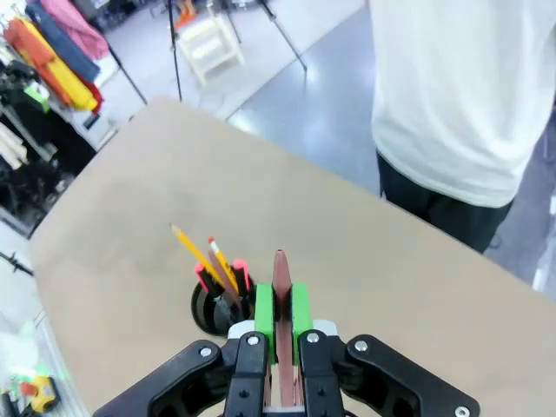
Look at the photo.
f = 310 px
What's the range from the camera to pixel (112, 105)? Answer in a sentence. Pixel (112, 105) appears at a camera distance of 2.96m.
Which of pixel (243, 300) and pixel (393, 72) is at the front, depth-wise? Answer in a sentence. When pixel (243, 300) and pixel (393, 72) are compared by distance to the camera, the closer is pixel (243, 300).
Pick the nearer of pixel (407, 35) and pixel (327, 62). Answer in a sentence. Checking pixel (407, 35) against pixel (327, 62), the one with less depth is pixel (407, 35).
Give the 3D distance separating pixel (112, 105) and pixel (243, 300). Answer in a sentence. The real-world distance between pixel (112, 105) and pixel (243, 300) is approximately 3.40m.
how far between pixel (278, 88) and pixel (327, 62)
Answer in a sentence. The 3D distance between pixel (278, 88) and pixel (327, 62) comes to 0.44m.
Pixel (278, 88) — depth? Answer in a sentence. The camera sees pixel (278, 88) at a depth of 2.22m.
